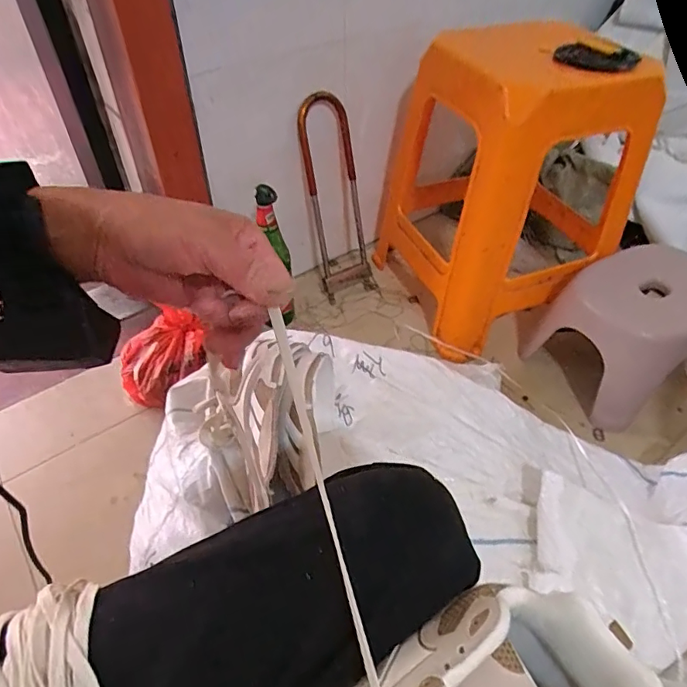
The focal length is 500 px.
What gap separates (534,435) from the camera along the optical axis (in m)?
0.77

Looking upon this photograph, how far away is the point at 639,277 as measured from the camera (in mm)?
818

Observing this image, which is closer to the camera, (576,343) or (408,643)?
(408,643)

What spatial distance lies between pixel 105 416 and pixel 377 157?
0.74 metres

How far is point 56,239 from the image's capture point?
249 mm

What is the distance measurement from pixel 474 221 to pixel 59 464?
0.74m

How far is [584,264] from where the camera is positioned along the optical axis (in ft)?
2.92

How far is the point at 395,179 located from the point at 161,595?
91.3 centimetres

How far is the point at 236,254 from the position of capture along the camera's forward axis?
255 millimetres

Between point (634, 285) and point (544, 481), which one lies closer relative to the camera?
point (544, 481)

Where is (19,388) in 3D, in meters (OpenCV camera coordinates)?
(-0.520, 0.073, 0.801)

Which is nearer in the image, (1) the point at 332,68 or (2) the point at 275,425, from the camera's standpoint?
(2) the point at 275,425

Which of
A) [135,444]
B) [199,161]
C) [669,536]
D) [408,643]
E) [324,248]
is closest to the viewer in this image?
[408,643]

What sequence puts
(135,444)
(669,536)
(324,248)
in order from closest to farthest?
(669,536) → (135,444) → (324,248)

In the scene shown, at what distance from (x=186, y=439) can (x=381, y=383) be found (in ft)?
0.96

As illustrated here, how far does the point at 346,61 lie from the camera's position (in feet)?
2.90

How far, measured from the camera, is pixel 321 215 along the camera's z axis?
1063 millimetres

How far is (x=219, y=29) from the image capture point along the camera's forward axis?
61.7cm

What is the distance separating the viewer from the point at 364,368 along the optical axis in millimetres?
767

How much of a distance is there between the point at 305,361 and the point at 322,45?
0.54 m

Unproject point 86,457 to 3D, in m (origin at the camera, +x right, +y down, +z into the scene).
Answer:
(-0.396, 0.176, 0.767)

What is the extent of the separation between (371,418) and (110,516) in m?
0.40

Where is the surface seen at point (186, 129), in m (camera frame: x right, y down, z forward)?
(-0.277, -0.378, 0.881)
